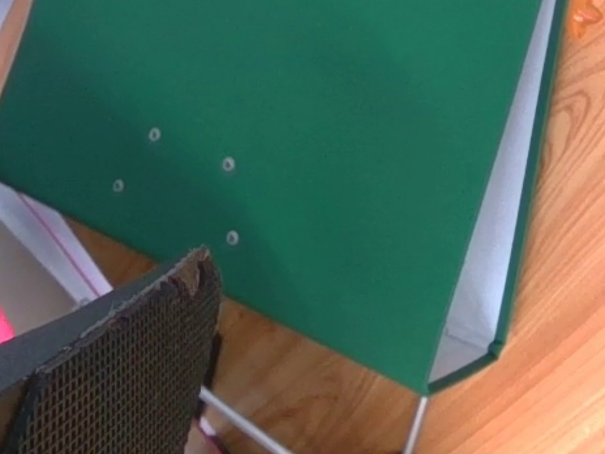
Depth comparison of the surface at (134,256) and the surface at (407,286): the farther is the surface at (134,256).
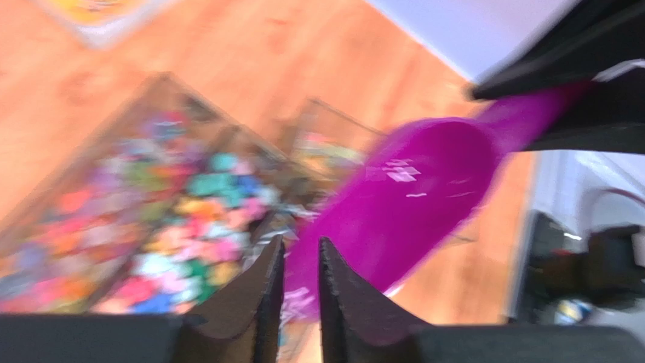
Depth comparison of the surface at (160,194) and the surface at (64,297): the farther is the surface at (160,194).
